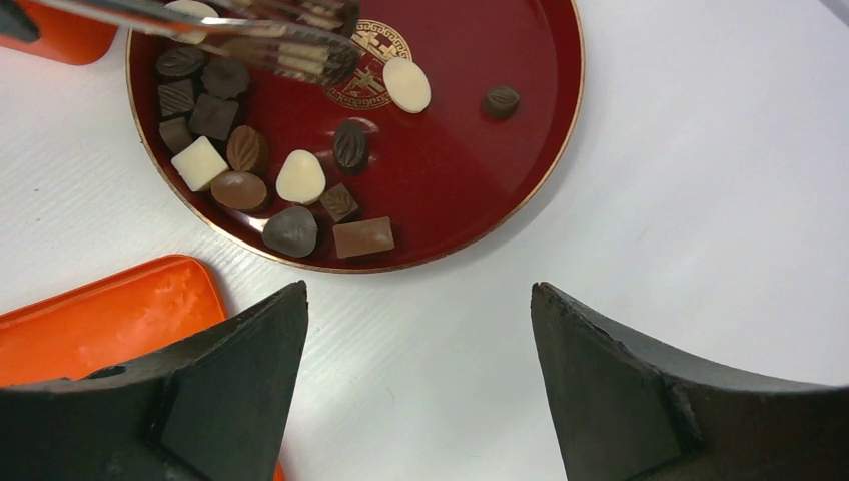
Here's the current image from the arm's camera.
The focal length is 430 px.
Q1. Without touching the camera, which way should the chocolate seen at (247, 150) be moved sideways so that it's centred horizontally in the frame? Return JSON.
A1. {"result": "right"}

Q2. Would you say the red plate seen at (546, 150) is to the left of my fingertips? Return JSON.
A2. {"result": false}

Q3. Is the gripper's fingertip position short of the chocolate seen at (247, 150) after moving 32cm forward? Return JSON.
A3. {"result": false}

